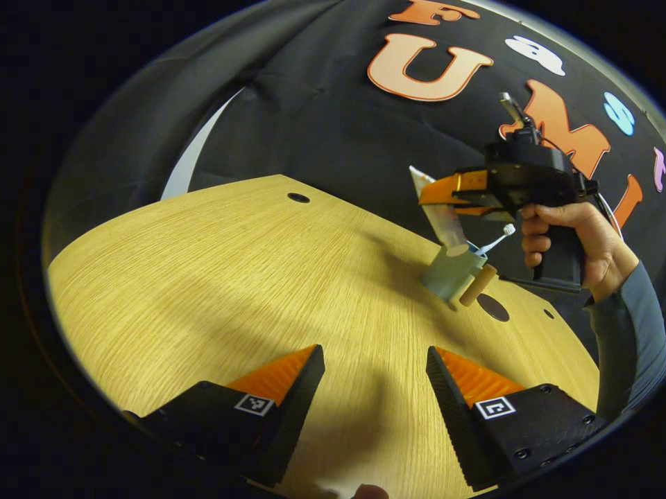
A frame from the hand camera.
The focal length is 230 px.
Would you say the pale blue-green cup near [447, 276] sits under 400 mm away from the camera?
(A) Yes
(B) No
(A) Yes
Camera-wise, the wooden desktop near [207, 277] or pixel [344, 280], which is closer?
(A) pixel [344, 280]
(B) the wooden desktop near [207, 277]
(B) the wooden desktop near [207, 277]
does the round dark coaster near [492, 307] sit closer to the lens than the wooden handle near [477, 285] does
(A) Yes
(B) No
(B) No
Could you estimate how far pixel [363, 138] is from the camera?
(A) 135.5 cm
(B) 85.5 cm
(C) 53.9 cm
(C) 53.9 cm
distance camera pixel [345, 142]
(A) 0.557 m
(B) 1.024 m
(A) 0.557 m
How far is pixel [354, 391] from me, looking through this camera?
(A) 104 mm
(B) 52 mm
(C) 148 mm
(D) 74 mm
(C) 148 mm
